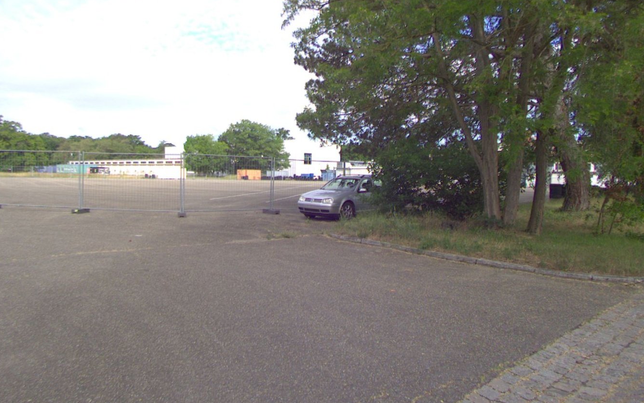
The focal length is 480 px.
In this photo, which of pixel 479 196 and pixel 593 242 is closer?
pixel 593 242

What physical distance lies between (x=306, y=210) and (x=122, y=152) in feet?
20.6

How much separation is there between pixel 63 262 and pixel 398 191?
9.64 meters

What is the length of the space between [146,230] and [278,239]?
132 inches

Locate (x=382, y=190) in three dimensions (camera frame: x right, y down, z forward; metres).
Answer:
(1.65, -0.29, 13.69)

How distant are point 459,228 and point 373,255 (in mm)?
3388

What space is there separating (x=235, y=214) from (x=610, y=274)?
1088cm

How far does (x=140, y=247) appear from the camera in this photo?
9.02 m

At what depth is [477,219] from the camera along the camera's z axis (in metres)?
12.1

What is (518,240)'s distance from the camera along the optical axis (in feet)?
34.4

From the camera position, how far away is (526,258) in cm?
887

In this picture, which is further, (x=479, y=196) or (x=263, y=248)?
(x=479, y=196)

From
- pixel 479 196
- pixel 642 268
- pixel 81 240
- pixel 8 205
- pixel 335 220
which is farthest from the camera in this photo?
pixel 8 205

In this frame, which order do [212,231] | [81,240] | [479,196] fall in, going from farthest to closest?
[479,196], [212,231], [81,240]

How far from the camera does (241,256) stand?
27.3 ft

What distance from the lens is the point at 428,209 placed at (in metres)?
13.1

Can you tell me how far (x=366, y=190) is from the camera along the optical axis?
13.9 metres

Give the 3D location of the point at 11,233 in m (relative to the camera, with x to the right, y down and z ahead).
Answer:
(-6.89, 0.69, 10.00)

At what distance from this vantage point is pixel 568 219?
15.4 metres

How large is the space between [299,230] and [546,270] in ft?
20.3

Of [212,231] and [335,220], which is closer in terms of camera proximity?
[212,231]

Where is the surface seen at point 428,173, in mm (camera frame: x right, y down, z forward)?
(2756, -727, 12871)

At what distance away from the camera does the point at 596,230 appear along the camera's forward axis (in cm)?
1255
